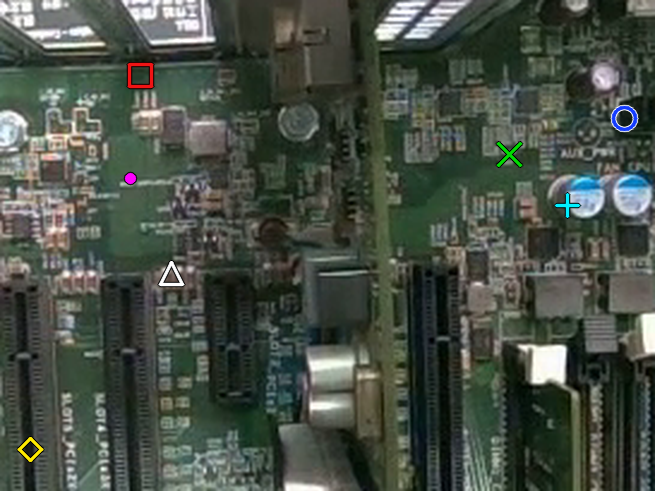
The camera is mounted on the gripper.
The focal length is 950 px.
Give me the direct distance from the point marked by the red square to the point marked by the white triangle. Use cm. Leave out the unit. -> 4.0
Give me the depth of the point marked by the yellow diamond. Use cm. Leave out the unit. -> 18.8
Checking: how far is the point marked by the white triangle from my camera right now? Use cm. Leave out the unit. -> 19.0
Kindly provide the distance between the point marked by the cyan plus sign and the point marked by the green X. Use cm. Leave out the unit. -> 1.6
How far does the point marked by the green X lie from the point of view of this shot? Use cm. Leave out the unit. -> 19.5
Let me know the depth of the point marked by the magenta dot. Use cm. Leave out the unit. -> 18.9
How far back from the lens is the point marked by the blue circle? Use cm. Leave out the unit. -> 19.4
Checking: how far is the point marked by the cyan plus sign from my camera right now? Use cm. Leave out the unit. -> 18.9
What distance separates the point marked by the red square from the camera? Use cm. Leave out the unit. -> 18.8
